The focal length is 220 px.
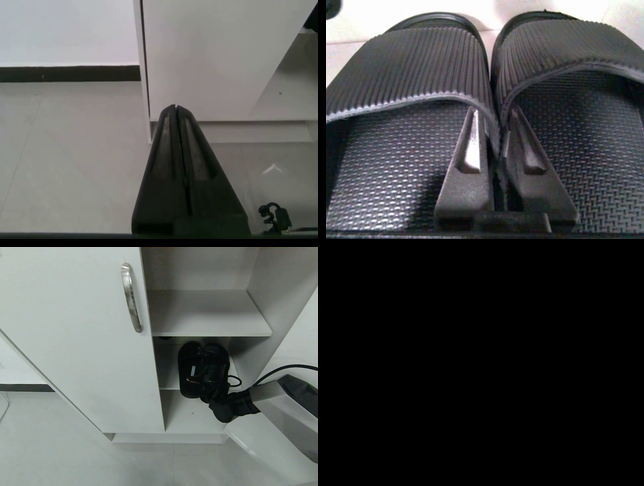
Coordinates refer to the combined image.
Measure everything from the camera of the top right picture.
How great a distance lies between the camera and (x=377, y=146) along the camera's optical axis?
0.13m

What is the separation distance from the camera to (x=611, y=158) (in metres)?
0.14

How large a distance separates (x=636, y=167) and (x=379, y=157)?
0.16 metres

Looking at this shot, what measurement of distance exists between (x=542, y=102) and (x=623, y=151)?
61mm

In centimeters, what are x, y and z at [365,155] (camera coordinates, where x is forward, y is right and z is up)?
(13.0, -7.3, -2.2)

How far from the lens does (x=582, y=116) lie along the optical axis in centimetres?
15.6

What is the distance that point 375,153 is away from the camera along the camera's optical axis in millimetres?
131

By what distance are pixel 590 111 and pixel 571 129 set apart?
21 millimetres

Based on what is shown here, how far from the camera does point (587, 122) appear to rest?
0.15m

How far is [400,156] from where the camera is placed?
0.13 metres

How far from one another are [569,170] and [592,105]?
0.180 feet

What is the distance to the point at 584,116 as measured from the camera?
15.6 cm

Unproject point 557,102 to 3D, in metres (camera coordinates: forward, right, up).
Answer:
(0.159, 0.053, 0.012)

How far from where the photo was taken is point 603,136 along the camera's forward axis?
15.0cm
